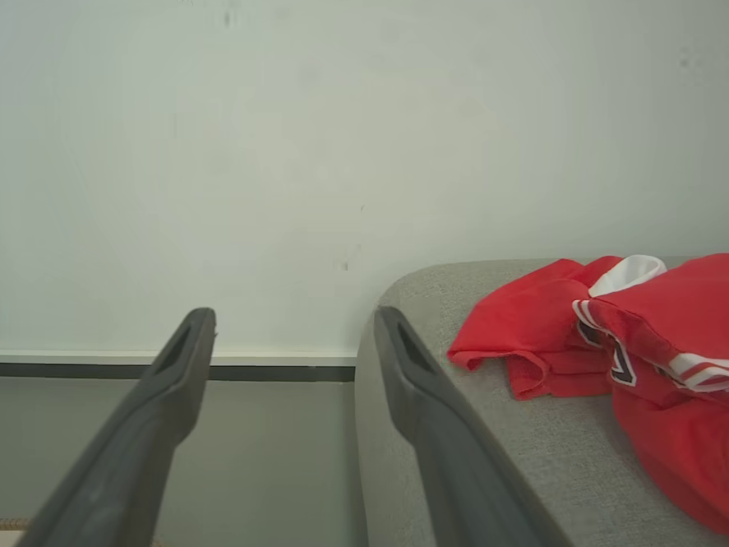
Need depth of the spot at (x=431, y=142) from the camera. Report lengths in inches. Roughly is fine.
Close to 22 in.

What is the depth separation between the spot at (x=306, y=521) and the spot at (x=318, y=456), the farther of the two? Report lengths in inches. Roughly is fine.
4 in.

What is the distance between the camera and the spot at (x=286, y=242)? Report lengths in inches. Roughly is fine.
24 in, roughly.

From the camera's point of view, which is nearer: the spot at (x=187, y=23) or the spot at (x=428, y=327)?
That's the spot at (x=428, y=327).

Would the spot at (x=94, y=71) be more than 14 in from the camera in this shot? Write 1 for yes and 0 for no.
1

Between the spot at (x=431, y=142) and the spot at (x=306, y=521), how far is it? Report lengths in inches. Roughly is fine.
The distance is about 22 in.

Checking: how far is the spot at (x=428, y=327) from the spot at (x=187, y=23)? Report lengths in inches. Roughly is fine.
Roughly 18 in.

